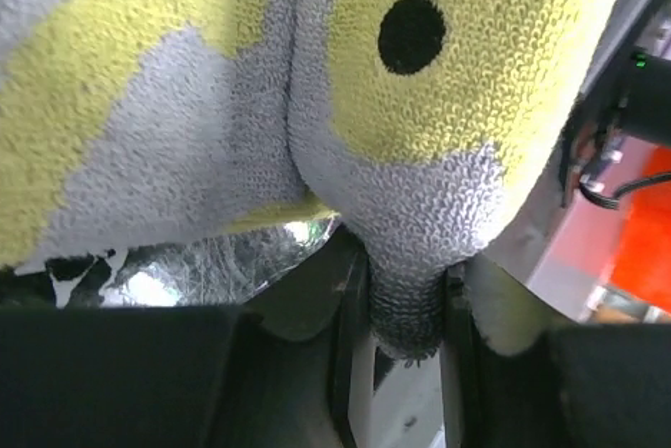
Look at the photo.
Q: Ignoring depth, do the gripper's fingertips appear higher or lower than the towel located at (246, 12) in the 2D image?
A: lower
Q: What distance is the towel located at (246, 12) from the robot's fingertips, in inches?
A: 2.8in
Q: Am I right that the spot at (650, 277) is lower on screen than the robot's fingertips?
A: yes
